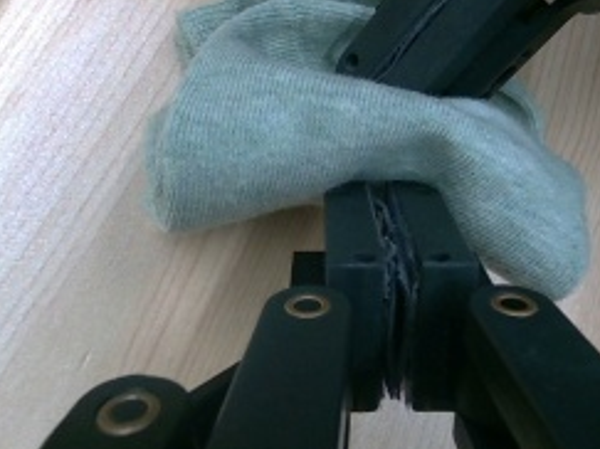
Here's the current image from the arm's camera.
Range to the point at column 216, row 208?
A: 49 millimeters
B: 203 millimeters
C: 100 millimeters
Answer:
C: 100 millimeters
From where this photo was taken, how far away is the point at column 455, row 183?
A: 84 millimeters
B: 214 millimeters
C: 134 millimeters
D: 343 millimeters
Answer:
A: 84 millimeters
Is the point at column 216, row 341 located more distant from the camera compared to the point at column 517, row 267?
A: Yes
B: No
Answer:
A: Yes
